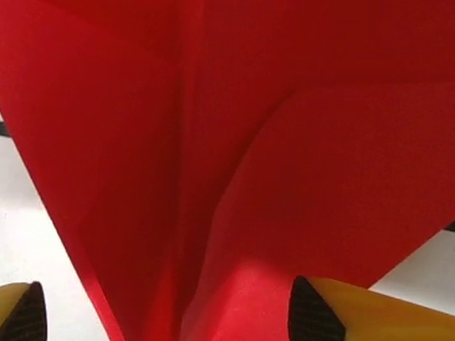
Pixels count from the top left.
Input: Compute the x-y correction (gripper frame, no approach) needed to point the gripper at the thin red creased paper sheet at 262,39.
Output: 0.020 m to the right, then 0.043 m up
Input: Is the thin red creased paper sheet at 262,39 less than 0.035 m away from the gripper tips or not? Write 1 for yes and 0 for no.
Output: 0
